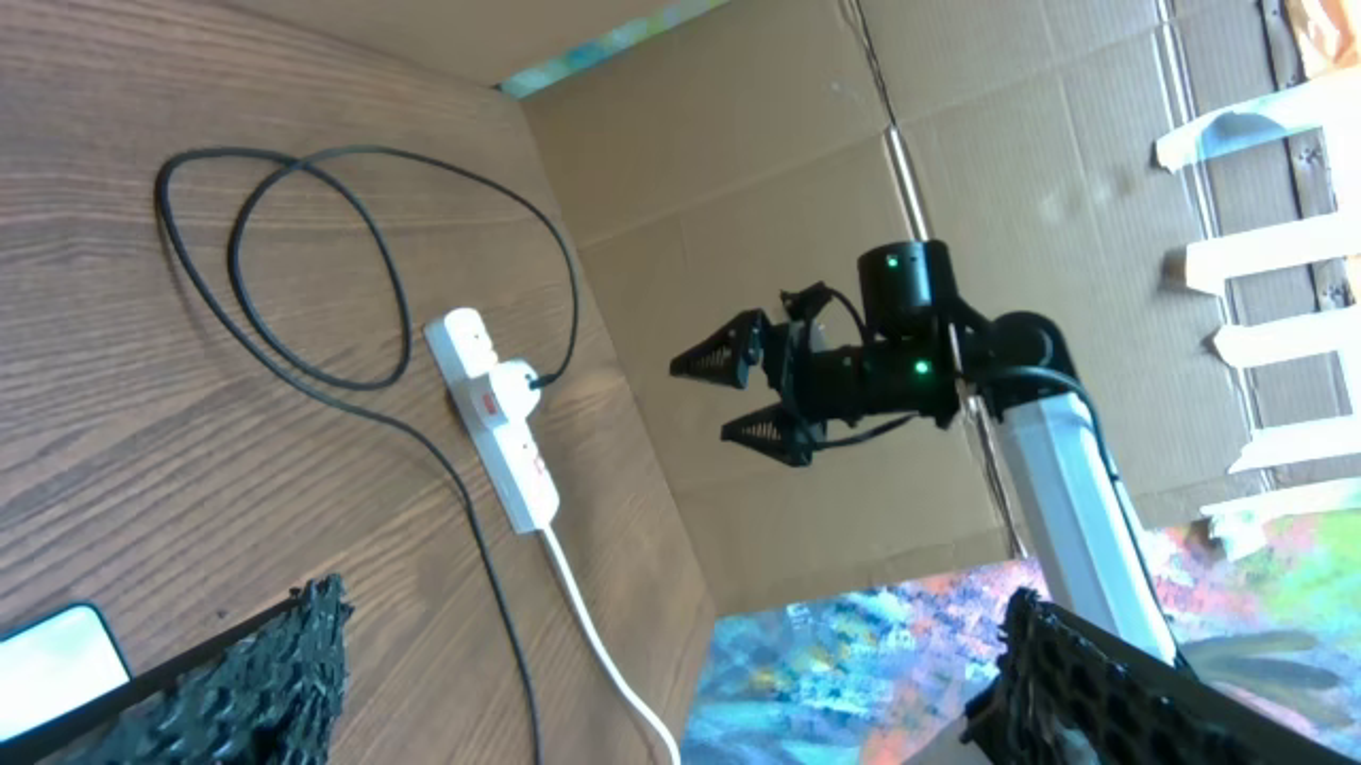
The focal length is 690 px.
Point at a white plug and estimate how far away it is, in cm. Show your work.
Pixel: (490, 381)
Edge pixels: (458, 309), (554, 517)
Size in the image = √((554 - 458)² + (517 - 309)²) = 229 px
Actual size ≈ 20.5 cm
Depth = focal length × actual size / size in the image = 690 × 20.5 / 229 = 61.8 cm
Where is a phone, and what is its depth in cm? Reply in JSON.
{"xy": [64, 668], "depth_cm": 27.9}
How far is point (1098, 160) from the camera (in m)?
0.802
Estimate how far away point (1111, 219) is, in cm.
81.5
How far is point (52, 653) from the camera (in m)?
0.277
